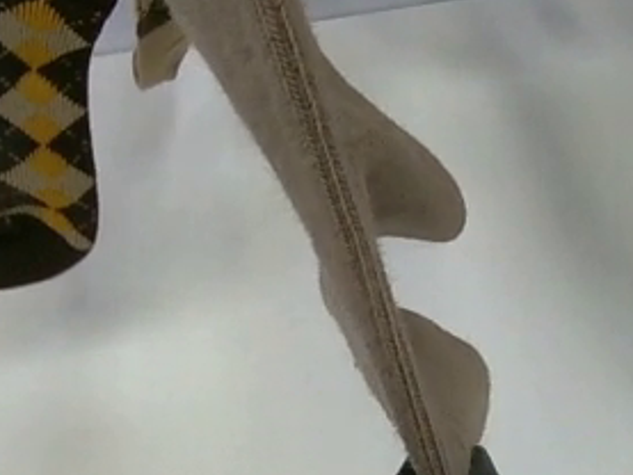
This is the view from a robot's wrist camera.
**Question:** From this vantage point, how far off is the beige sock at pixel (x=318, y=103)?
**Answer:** about 8.9 cm

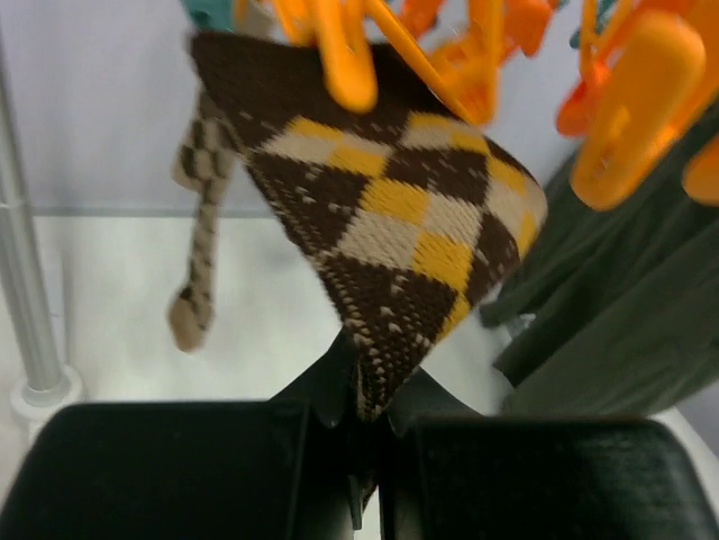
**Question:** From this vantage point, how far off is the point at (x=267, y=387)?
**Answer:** about 49.7 cm

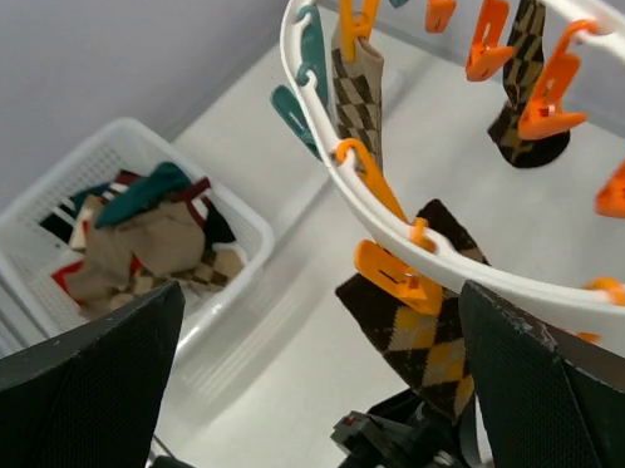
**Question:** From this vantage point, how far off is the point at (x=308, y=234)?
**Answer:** about 70.2 cm

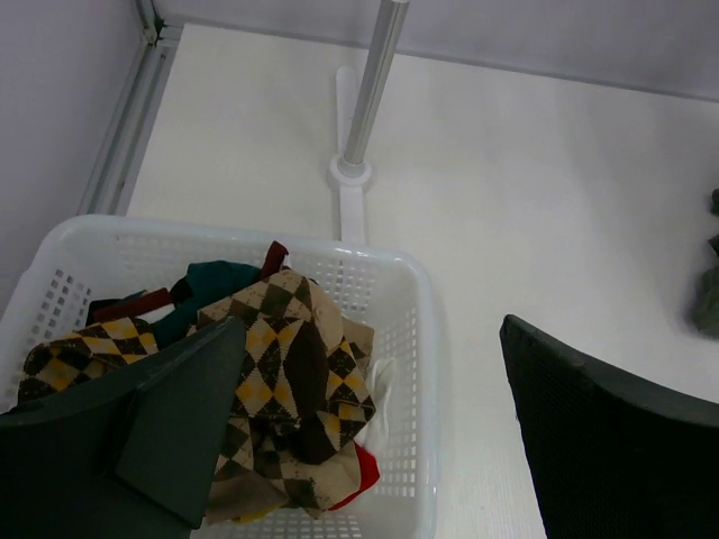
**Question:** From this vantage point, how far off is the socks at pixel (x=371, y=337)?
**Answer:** about 46.9 cm

